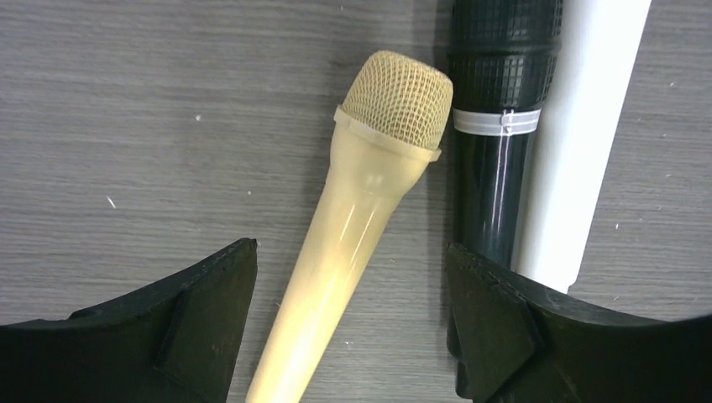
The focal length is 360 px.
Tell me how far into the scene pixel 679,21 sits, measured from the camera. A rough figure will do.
17 centimetres
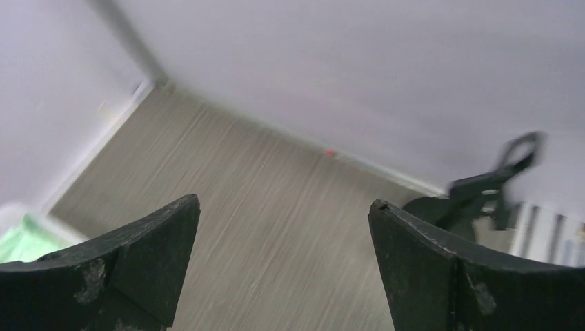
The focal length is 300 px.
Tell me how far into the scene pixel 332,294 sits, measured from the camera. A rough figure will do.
41 centimetres
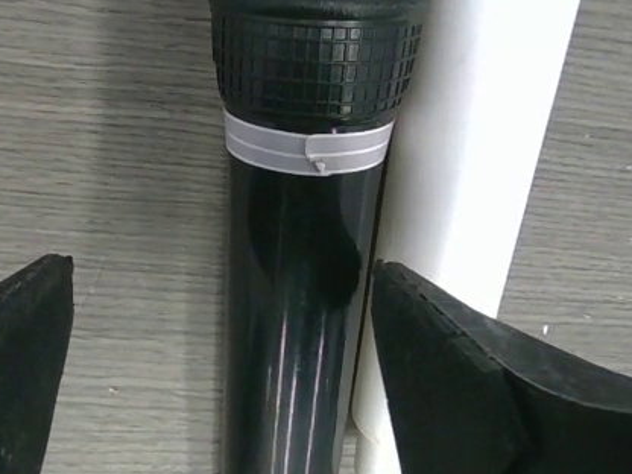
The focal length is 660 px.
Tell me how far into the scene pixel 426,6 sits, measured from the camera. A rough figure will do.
14 centimetres
